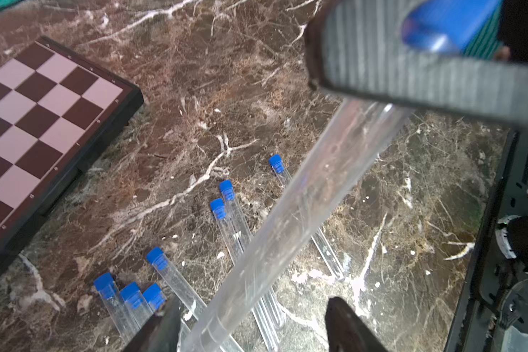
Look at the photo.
[request] Operator check: the test tube seen at x=187, y=295 left or right of TCP? Reply in plain English.
[reply] From what I can see, left.
[request] What's the spacing between the jaw tips and the chessboard seen at x=1, y=153? Measure in metres. Round it. Reply in plain English.
[reply] About 0.30 metres straight-line.
[request] how far is the hand from the blue stopper seen at x=154, y=296 at the finger tips
Measure in metres. Round it. Reply in plain English.
[reply] The gap is 0.18 metres.
[request] How far forward of the tool tip is the test tube seen at x=187, y=295, along the tool axis? Measure in metres. Round it. Reply in plain English.
[reply] 0.10 metres.
